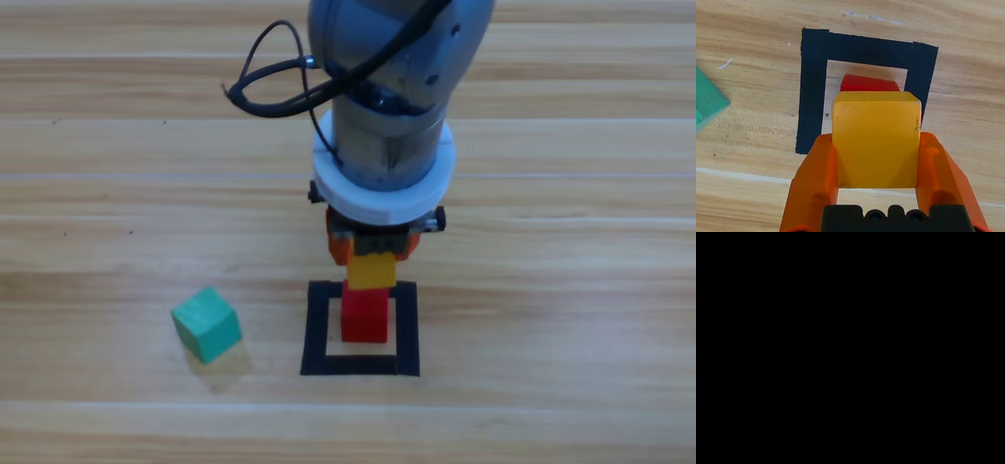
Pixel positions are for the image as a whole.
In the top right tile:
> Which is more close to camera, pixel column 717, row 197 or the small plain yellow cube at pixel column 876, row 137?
The small plain yellow cube at pixel column 876, row 137
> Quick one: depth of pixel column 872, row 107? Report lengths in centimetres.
Around 12.6 centimetres
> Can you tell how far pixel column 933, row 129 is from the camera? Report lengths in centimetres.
Around 23.2 centimetres
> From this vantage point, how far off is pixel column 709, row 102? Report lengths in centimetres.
Around 21.2 centimetres
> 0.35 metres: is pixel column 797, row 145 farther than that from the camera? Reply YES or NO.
NO
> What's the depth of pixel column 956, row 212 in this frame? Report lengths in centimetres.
Around 7.7 centimetres
